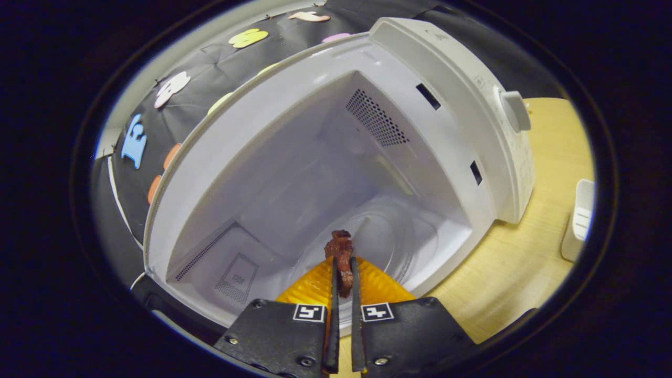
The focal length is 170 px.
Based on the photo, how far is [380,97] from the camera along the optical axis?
0.301 feet

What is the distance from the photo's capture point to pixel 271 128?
8.4 cm

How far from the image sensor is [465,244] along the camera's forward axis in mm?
126

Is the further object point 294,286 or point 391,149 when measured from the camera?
point 391,149

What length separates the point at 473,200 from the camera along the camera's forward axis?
0.116 metres

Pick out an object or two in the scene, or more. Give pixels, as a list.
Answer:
- food [341,252]

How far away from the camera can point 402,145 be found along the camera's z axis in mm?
125

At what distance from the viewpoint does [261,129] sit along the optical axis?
7.7 cm

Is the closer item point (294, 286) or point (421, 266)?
point (294, 286)

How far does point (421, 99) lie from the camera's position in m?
0.088

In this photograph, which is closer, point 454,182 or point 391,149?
point 454,182

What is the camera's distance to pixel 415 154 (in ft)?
0.396

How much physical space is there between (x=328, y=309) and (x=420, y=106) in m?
0.148

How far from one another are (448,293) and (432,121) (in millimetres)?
189

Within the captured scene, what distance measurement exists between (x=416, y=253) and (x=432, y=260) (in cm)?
2.3

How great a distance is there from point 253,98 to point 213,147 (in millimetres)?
38

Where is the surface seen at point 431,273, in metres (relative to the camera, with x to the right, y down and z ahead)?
(0.087, 0.086, 0.124)

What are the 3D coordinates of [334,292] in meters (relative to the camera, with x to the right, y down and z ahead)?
(-0.003, 0.068, 0.085)
